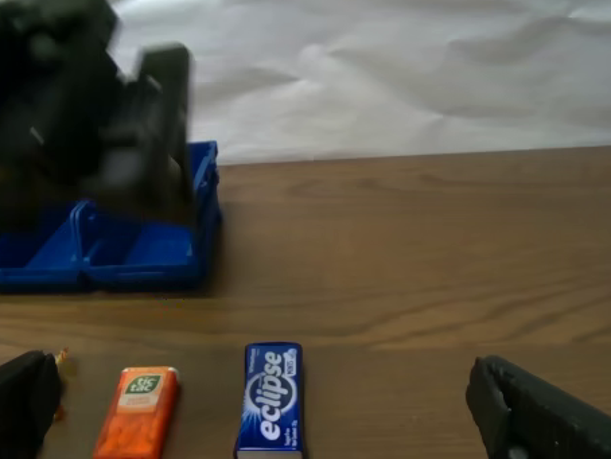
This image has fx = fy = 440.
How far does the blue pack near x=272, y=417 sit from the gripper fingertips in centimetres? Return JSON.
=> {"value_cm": 16.3}
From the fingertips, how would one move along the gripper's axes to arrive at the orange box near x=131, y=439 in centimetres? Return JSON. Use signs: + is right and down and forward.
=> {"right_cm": -8.0, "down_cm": 15.6, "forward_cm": 8.8}
